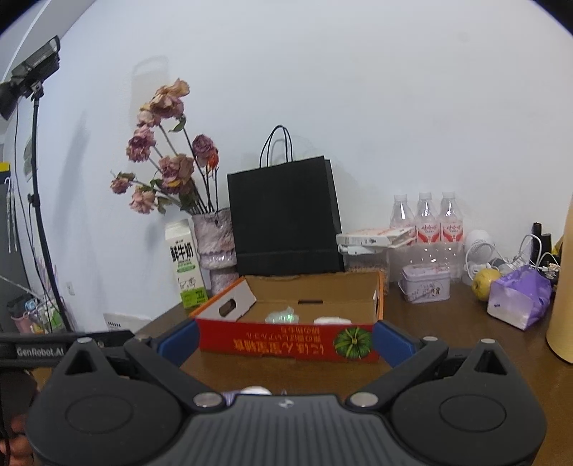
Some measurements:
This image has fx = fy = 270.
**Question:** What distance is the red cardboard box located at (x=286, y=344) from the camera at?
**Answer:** Looks like 15.6 inches.

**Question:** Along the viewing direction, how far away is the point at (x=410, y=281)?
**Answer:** 20.1 inches.

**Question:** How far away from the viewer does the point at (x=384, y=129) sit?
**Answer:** Close to 22.5 inches.

